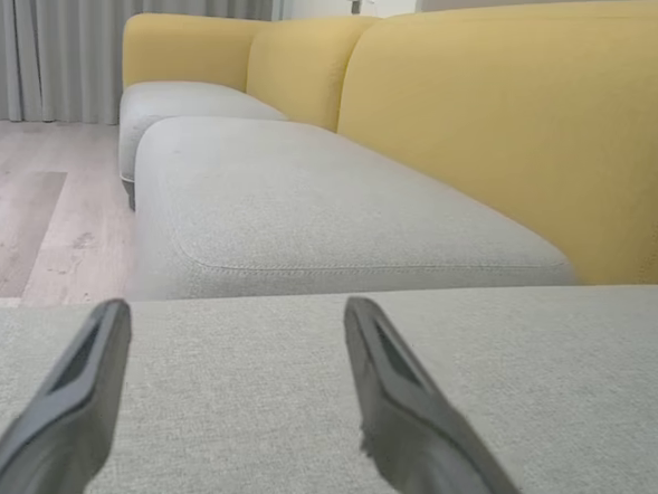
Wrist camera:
How far back from the lens is the surface at (487, 235)? Answer in centimeters. No need to be exact. Don't use digits. -> Seventy-eight centimetres
Answer this for the image: the surface at (431, 116) closer to the camera than the surface at (146, 89)? (yes/no) -> Yes
The surface at (415, 135) is how far from the camera? Answer in centimeters. No need to be exact. Don't use digits. -> One hundred twenty-eight centimetres
How far into the scene is the surface at (264, 158), counting from the camera? Answer in centimeters. No need to be exact. Don't use digits. -> One hundred two centimetres
Depth check: which is nearer the camera, the surface at (238, 94) or the surface at (18, 48)? -> The surface at (238, 94)
The surface at (264, 158) is how far from the surface at (146, 89)? Answer in centimeters. No need to be exact. Don't use digits. -> One hundred forty-three centimetres
What distance is there between the surface at (431, 116) and the surface at (238, 94)? Answer in centimeters. No need to be exact. Don't use digits. -> One hundred twenty-three centimetres
